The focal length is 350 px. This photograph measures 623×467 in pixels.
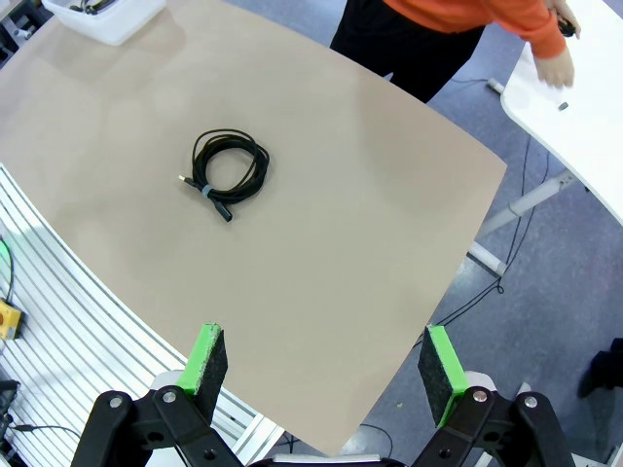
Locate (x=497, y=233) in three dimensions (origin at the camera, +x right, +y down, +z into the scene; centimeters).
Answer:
(87.9, -4.1, 151.6)

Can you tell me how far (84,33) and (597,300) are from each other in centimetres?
239.0

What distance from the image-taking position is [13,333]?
0.572 metres

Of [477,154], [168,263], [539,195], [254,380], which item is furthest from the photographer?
[539,195]

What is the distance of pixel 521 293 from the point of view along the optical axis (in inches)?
57.09

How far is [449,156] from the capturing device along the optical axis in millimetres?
589

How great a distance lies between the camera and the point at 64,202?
20.94 inches

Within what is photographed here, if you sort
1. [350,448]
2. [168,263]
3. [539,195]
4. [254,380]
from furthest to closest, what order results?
[350,448] → [539,195] → [168,263] → [254,380]

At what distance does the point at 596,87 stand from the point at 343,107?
31.20 inches

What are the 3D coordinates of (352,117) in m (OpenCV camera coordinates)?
(0.072, -0.219, 0.595)

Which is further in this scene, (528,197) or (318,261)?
(528,197)

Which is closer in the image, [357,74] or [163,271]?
[163,271]

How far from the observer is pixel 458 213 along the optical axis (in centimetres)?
56.3

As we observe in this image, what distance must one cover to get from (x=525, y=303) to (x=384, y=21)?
4.507 feet

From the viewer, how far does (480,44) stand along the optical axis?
5.852 ft

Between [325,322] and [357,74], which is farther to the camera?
[357,74]

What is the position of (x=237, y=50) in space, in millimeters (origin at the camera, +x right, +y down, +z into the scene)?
(-149, -381, 623)

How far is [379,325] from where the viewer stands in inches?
20.24

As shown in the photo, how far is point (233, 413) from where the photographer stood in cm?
60.2

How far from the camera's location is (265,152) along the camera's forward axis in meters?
0.555

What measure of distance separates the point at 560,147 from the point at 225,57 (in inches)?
29.00

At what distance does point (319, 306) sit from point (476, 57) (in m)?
1.973

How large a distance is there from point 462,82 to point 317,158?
1584 millimetres
